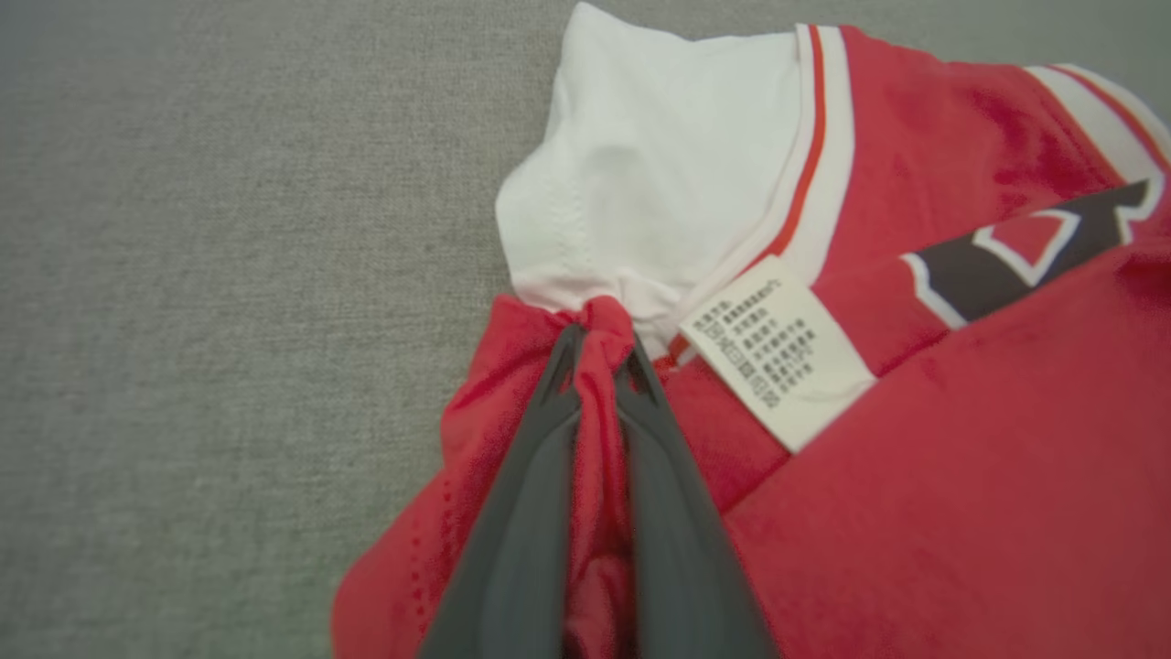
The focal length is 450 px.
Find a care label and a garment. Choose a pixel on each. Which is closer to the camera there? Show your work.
Care label: pixel (766, 335), depth ≈ 8.9 cm
Garment: pixel (807, 145), depth ≈ 13.3 cm
Comparison: 8.9 < 13.3
Closer: care label
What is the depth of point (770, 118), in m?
0.139
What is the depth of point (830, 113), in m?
0.141
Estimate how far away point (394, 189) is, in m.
0.120
